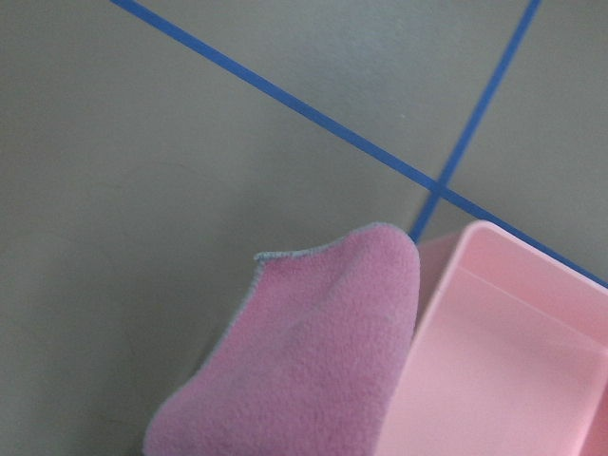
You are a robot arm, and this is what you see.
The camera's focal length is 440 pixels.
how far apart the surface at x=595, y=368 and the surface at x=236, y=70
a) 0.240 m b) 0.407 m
b) 0.407 m

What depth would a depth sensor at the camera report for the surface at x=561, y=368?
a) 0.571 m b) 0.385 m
b) 0.385 m

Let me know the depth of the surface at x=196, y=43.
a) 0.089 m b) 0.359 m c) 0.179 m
b) 0.359 m

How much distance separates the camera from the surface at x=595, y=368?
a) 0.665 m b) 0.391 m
b) 0.391 m

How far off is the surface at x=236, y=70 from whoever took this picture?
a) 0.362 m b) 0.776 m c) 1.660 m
a) 0.362 m

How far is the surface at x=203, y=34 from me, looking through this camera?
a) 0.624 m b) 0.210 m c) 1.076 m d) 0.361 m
d) 0.361 m

